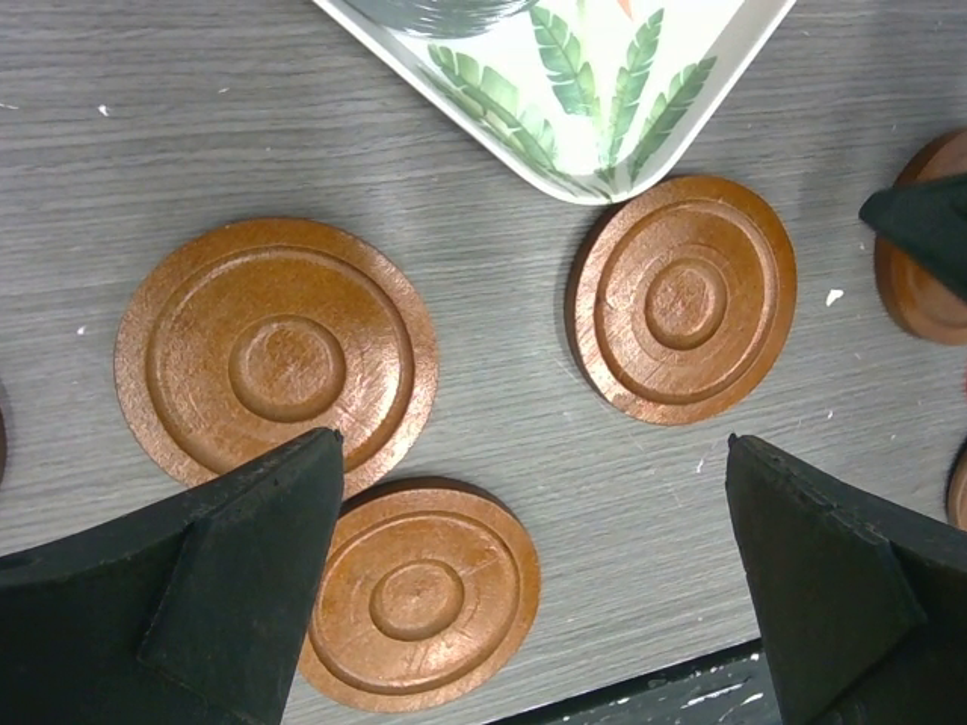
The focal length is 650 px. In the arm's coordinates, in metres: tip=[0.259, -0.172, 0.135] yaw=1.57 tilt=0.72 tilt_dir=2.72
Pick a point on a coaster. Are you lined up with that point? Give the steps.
Coaster: at (278, 343)
Spot straight below the gripper: (439, 351)
Error right in the picture ≈ -0.058 m
Error up in the picture ≈ 0.007 m
Picture right, in the arm's axes = (cos(yaw), sin(yaw)) = (cos(1.57), sin(1.57)) = (0.001, 1.000)
Picture up, in the arm's axes = (-sin(yaw), cos(yaw)) = (-1.000, 0.001)
Move = error right × picture right + error up × picture up = -0.058 × (0.001, 1.000) + 0.007 × (-1.000, 0.001) = (-0.007, -0.058) m
New position = tip + move = (0.259, -0.172) + (-0.007, -0.058) = (0.252, -0.230) m
Distance to move = √((-0.007)² + (-0.058)²) = 0.058 m
Lined up (within 0.02 m)? 0.058 ≥ 0.02, so no
